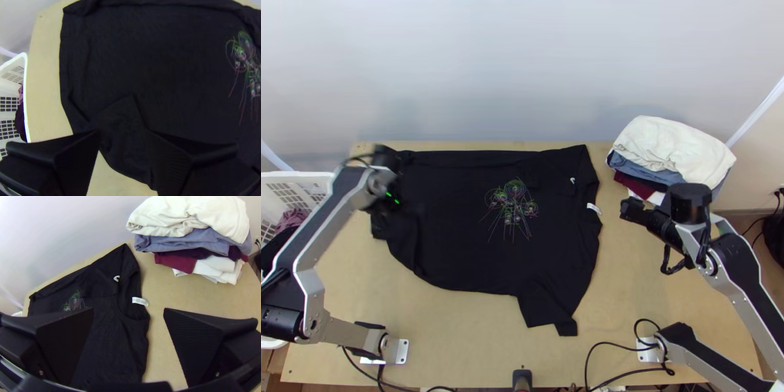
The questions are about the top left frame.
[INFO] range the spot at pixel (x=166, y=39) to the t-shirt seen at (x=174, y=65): 5.5 cm.
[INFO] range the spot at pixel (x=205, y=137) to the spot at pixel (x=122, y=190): 19.5 cm.
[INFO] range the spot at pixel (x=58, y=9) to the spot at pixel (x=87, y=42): 18.2 cm.
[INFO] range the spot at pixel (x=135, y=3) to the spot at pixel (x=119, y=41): 10.1 cm.
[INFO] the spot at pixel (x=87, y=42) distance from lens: 22.6 cm.
